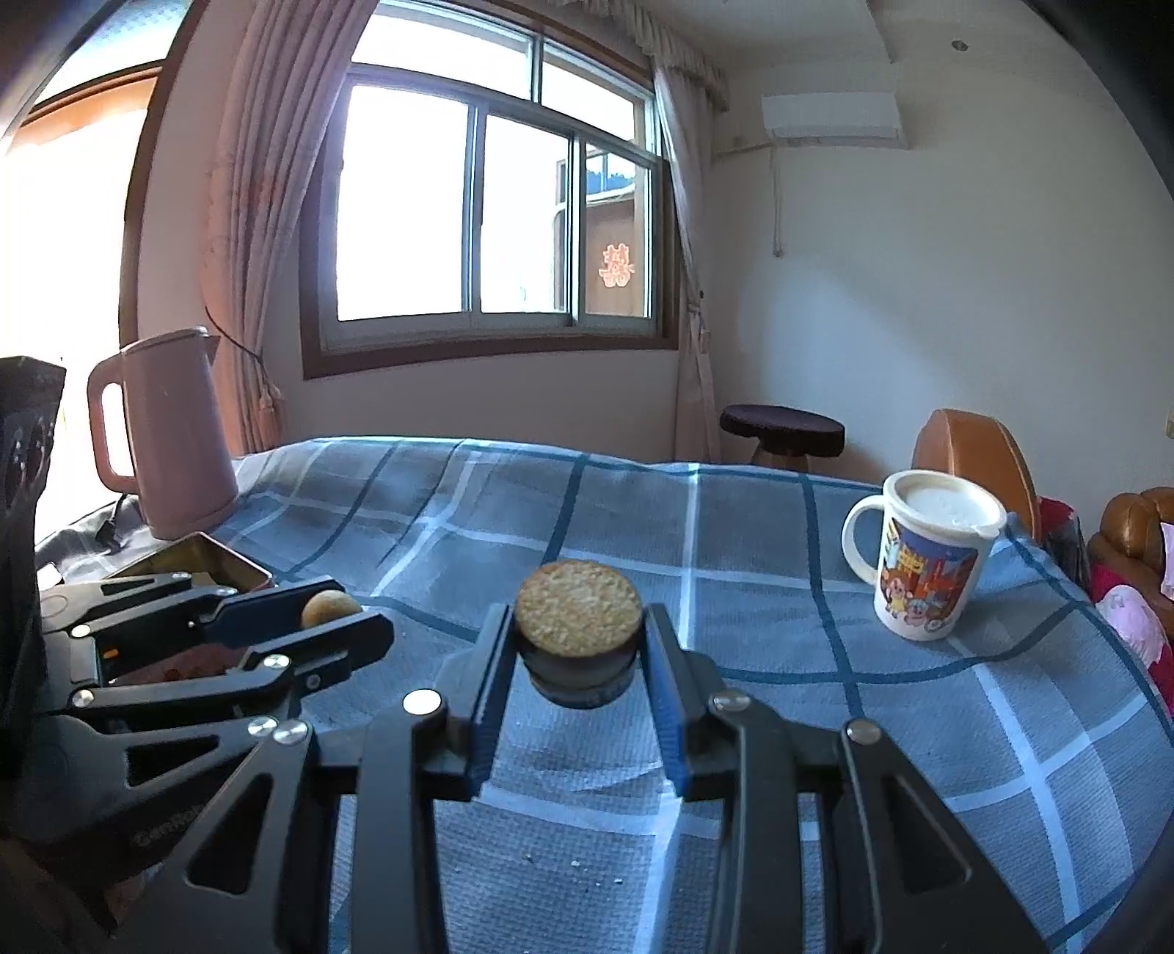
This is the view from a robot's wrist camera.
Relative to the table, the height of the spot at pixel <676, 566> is 0.0 cm.
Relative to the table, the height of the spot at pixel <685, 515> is 2.6 cm.
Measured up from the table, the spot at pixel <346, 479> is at 2.2 cm.
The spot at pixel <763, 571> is 0.0 cm above the table.
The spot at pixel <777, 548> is 1.6 cm above the table.
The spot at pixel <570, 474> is 4.0 cm above the table.
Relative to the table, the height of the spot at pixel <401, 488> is 2.0 cm.
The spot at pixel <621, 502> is 2.8 cm above the table.
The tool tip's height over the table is 9.4 cm.
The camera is 17.8 cm above the table.
